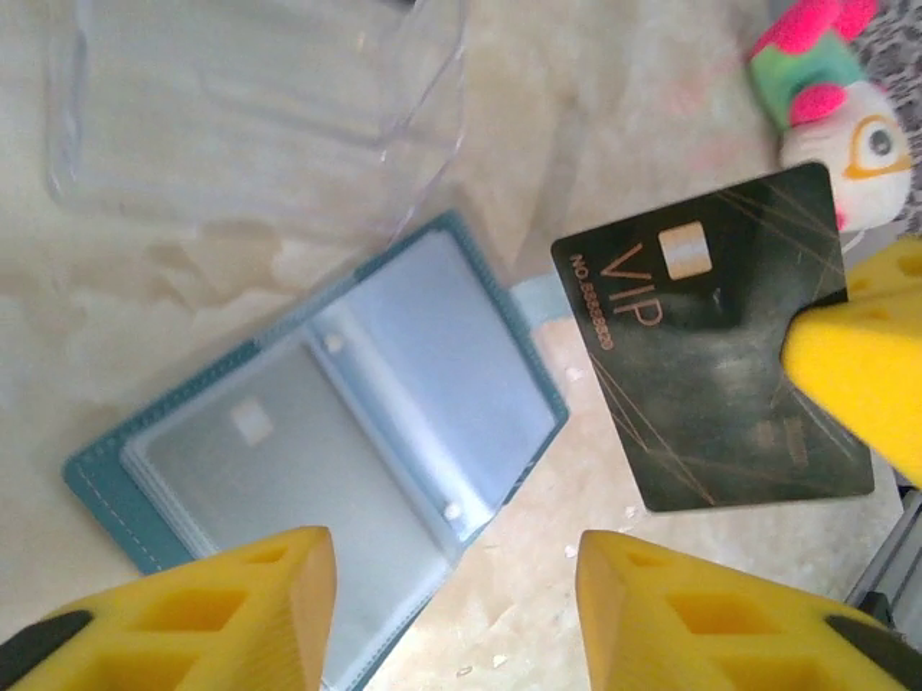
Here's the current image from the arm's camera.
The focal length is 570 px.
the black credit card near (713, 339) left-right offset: 0.056 metres right
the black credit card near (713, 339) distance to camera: 0.123 metres
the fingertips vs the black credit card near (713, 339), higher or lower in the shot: lower
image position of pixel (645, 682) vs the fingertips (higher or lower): lower
